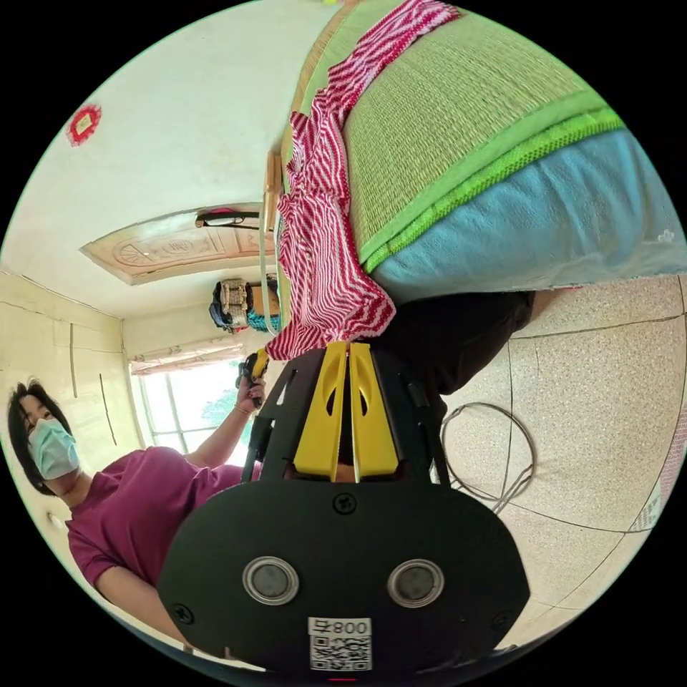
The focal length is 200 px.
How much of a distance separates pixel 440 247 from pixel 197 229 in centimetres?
234.0

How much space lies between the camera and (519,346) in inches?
22.31

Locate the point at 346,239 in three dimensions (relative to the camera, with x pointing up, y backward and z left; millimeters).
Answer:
(146, -241, -3)

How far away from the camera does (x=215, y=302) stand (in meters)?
2.495

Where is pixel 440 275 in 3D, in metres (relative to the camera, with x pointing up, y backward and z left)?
(0.083, -0.198, -0.109)

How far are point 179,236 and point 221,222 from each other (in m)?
0.637

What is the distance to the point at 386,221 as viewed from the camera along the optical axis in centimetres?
17.6

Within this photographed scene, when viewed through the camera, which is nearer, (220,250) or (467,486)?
(467,486)

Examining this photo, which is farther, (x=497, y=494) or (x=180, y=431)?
(x=180, y=431)

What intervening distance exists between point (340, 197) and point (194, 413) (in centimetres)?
478.2

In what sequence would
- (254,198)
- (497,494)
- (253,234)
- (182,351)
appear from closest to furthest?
(497,494)
(254,198)
(253,234)
(182,351)

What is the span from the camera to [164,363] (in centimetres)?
298.6

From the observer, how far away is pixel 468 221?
0.387 ft

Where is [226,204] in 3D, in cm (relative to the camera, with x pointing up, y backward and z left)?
(125.6, -127.2, 101.3)

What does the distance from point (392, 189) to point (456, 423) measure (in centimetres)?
105.3

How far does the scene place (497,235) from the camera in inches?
4.50

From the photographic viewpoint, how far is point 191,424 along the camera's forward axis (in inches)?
134.34

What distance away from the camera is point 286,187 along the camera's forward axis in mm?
813

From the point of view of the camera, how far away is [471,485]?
78.0 centimetres

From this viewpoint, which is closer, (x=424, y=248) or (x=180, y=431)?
(x=424, y=248)

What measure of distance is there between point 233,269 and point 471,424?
299.4 cm

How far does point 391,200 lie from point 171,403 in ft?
16.421

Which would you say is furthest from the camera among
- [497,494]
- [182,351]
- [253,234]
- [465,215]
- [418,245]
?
[182,351]
